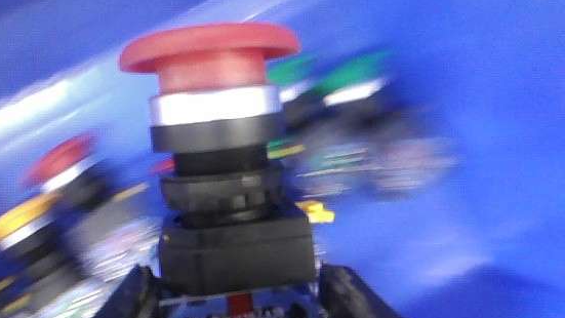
**Width across the red mushroom-capped push button at (210,56), please.**
approx. 0.5 inches

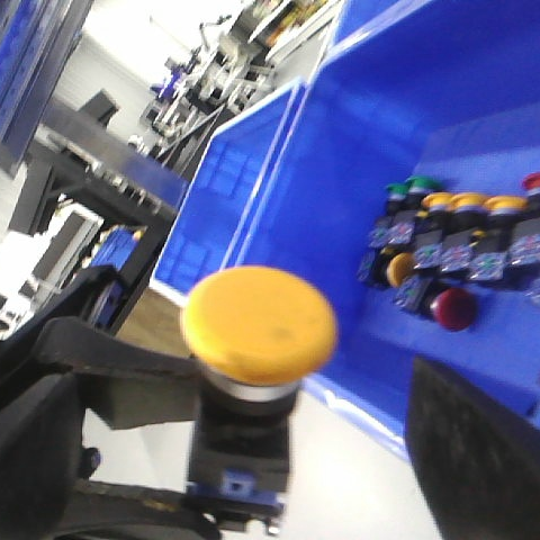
**Width across the yellow button at (255,323), please.**
approx. 1.4 inches

